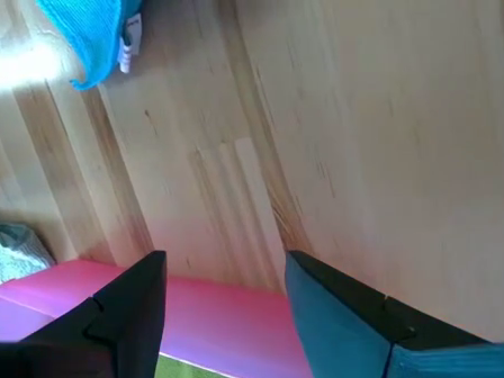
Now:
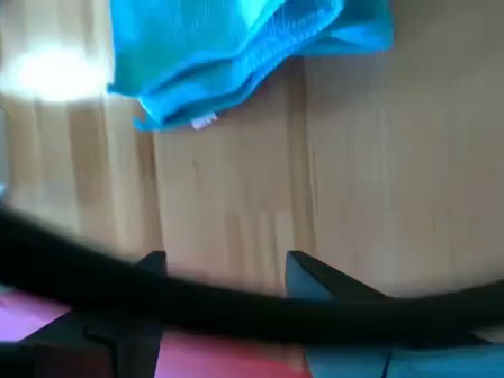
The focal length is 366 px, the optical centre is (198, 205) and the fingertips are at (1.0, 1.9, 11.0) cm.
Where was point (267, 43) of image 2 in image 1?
out of view
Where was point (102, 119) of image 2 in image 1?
[49, 95]
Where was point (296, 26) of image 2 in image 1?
out of view
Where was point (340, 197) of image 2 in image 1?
[293, 108]
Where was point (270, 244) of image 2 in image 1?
[238, 176]
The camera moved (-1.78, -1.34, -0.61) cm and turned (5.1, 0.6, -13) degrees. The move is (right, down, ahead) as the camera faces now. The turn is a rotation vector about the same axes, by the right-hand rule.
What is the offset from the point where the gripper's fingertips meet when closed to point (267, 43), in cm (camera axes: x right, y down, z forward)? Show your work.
Same point in image 1: out of view, so can't triangulate
Depth by eye ≈ 14.2 cm
Right of the camera = (x − centre x) × depth / focal length = (267 − 198) × 14.2 / 366 = 2.7 cm
Down from the camera = (y − centre y) × depth / focal length = (43 − 205) × 14.2 / 366 = -6.3 cm
Offset = (right, down, depth) − fingertips = (2.7, -6.3, 14.2) − (1.0, 1.9, 11.0) = (1.7, -8.2, 3.2) cm
Between the fingers? no
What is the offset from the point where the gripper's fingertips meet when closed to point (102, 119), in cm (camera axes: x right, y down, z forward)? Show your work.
Same point in image 1: (49, 95)
Lens distortion: small
Corrected for the turn = (49, 95) rotated by (-5.1, -0.6, 13) degrees = (73, 99)
Parallax in x = 73 − 102 = -29 px
Pixels from centre = 73 − 198 = -125 px
Depth = (focal length × move right − pixels from centre × move ahead) / parallax = (366 × (-1.78) − (-125) × (-0.61)) / (-29) = (-651.48 − 76.25) / (-29) = -727.73 / (-29) = 25.1 cm
Right of the camera = (x − centre x) × depth / focal length = (102 − 198) × 25.1 / 366 = -6.6 cm
Down from the camera = (y − centre y) × depth / focal length = (119 − 205) × 25.1 / 366 = -5.9 cm
Offset = (right, down, depth) − fingertips = (-6.6, -5.9, 25.1) − (1.0, 1.9, 11.0) = (-7.6, -7.8, 14.1) cm
Between the fingers? no
